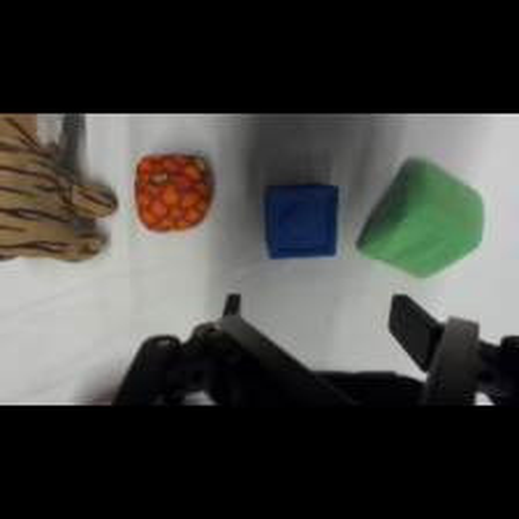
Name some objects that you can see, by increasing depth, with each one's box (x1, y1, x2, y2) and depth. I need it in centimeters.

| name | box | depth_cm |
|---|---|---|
| tiger plush toy | [0, 114, 118, 262] | 20.2 |
| orange patterned beanbag | [134, 155, 211, 234] | 20.7 |
| blue cube | [264, 185, 338, 260] | 22.4 |
| green block | [357, 162, 484, 278] | 23.2 |

